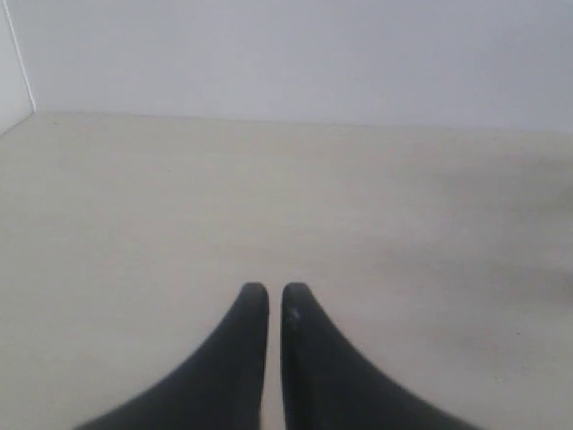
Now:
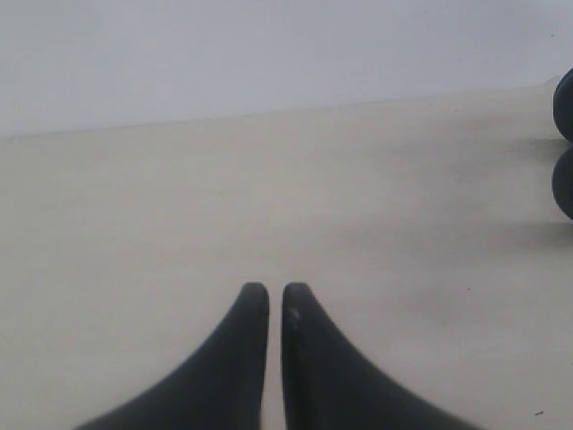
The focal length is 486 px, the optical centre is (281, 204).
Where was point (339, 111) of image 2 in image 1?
[399, 130]
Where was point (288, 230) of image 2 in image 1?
[335, 242]
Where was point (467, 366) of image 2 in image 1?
[507, 411]
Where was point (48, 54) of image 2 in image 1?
[126, 37]
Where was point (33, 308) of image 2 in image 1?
[82, 278]
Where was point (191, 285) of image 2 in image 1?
[234, 281]
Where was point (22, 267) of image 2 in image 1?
[76, 236]
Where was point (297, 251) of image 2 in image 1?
[342, 264]
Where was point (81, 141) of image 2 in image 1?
[143, 124]
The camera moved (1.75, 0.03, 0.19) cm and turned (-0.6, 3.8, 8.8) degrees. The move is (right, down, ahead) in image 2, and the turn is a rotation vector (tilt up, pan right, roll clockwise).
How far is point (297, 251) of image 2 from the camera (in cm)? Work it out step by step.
Match in image 1: (342, 264)
Lens distortion: small
With the camera's turn undone = (342, 264) rotated by (0.6, -3.8, -8.8) degrees = (318, 251)
Disparity in x = 318 - 297 = 21 px
Pixels from centre = 318 - 281 = 37 px
Depth = (focal length * move right - pixels from centre * move ahead) / disparity = (486 * 1.75 - 37 * 0.19) / 21 = (850.5 - 7.03) / 21 = 843.47 / 21 = 40.2 cm
